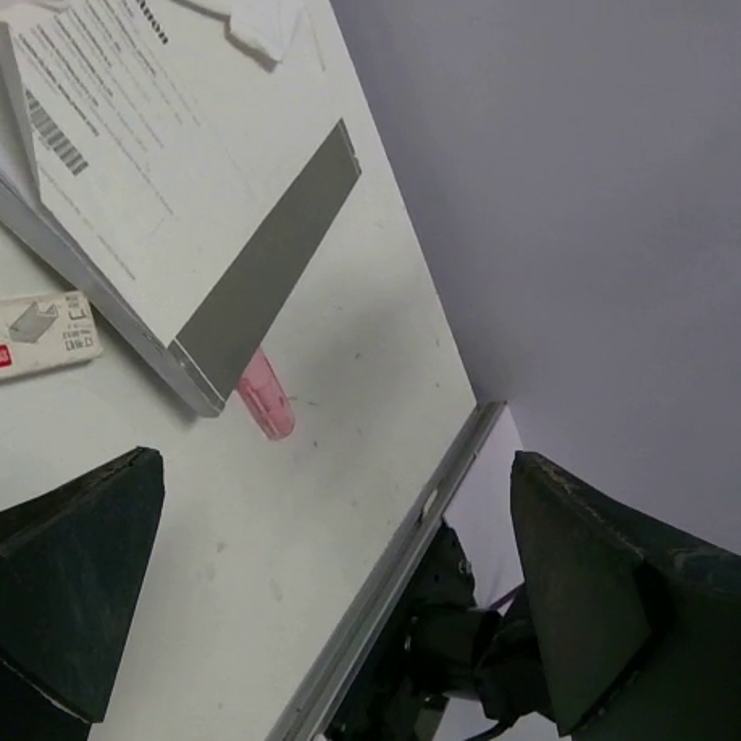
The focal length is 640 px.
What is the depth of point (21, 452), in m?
0.259
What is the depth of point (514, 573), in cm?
64.8
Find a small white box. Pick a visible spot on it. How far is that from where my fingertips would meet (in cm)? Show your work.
Where the fingertips would meet: pixel (333, 465), depth ≈ 14.9 cm
Small white box: pixel (4, 339), depth ≈ 24.4 cm
Ahead = object depth - fingertip depth = 24.4 - 14.9 = 9.5 cm
Right of the fingertips ≈ -13.1 cm
Down from the fingertips ≈ -3.8 cm
Total distance = √(ahead² + right² + down²) = √(9.5² + (-13.1)² + (-3.8)²) = 16.6 cm
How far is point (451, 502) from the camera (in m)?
0.547
